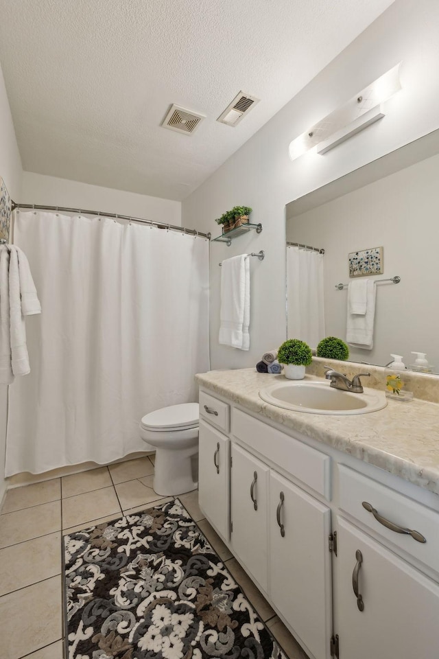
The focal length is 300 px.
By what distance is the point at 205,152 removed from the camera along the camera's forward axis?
2.28 meters

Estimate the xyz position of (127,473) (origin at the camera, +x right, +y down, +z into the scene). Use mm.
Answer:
(-698, 1087, 2244)

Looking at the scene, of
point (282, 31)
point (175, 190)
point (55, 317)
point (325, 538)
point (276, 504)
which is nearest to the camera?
point (325, 538)

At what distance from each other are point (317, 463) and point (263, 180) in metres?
1.79

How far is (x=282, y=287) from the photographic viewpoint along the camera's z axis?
184 cm

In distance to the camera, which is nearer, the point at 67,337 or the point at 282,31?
the point at 282,31

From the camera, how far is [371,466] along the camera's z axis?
729 mm

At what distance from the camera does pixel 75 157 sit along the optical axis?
7.67 ft

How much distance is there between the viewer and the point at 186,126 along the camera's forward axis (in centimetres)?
200

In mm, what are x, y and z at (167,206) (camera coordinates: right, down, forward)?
(-557, -1325, 3193)

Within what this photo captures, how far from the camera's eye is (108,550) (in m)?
1.47

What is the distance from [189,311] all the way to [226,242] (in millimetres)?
669

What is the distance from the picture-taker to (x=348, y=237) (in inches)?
56.4

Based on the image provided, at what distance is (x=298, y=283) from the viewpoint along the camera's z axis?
1740 millimetres

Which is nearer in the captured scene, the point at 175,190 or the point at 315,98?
the point at 315,98

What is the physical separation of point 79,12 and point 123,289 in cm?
149

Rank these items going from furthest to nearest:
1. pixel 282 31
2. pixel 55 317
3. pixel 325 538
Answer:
pixel 55 317, pixel 282 31, pixel 325 538

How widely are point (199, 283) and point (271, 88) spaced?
1.47 meters

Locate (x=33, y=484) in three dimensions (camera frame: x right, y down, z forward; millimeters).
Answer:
(-1308, 1091, 2084)

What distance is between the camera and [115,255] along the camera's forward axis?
230 cm

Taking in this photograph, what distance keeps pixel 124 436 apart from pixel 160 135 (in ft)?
7.37

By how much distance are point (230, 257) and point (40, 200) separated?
5.81ft
